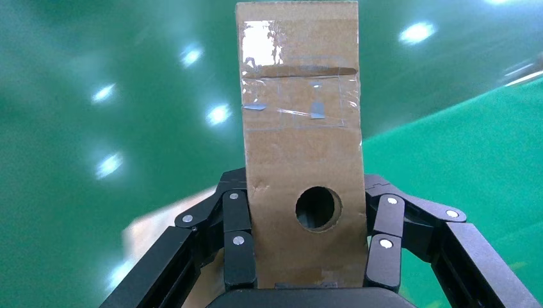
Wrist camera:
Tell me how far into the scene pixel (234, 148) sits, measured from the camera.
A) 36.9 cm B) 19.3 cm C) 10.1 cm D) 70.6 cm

D)

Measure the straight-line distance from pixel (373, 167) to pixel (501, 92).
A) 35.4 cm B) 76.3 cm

A)

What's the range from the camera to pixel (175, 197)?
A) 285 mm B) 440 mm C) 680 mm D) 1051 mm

C)

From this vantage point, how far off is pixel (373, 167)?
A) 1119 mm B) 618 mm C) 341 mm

B)

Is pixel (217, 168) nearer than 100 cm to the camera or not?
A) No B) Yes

B)

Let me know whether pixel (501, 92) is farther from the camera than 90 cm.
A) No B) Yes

A)

